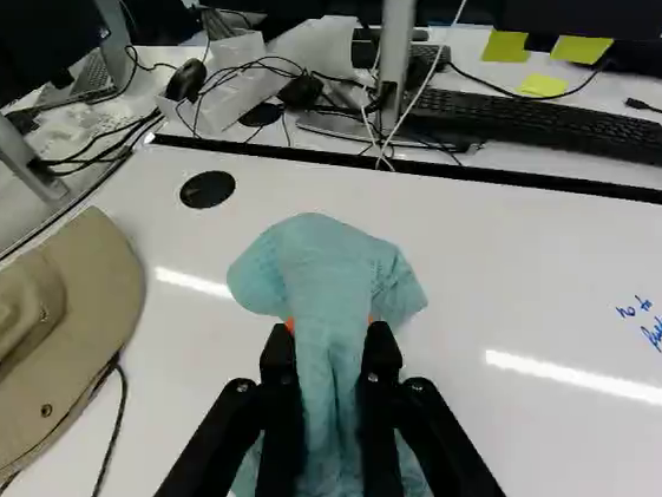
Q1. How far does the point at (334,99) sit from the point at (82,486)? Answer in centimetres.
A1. 64.4 cm

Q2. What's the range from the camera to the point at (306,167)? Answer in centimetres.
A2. 47.2 cm

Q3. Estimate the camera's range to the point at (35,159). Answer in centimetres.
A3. 46.2 cm

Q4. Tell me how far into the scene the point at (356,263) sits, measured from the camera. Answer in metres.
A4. 0.159 m

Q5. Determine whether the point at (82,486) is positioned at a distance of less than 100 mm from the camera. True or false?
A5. false

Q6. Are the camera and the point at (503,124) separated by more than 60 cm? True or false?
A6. false

